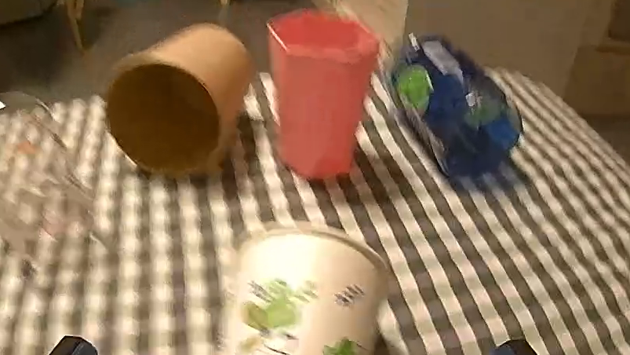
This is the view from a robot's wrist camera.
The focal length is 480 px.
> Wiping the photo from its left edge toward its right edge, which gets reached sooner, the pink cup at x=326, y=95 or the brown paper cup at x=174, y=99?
the brown paper cup
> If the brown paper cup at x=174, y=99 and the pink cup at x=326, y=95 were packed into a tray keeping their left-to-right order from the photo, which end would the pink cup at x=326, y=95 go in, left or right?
right
